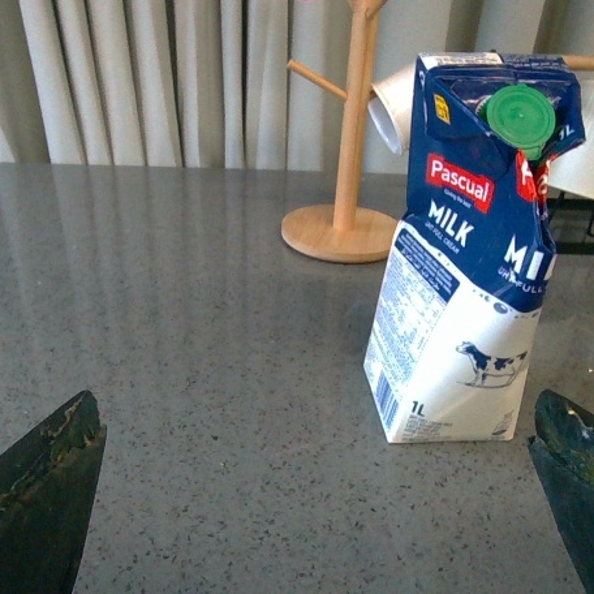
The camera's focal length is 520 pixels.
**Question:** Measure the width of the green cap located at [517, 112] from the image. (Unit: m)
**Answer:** Approximately 0.030 m.

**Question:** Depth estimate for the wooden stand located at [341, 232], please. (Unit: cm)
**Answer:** 53.0 cm or so.

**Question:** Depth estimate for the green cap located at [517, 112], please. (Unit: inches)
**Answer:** The green cap located at [517, 112] sits about 8.7 in away.

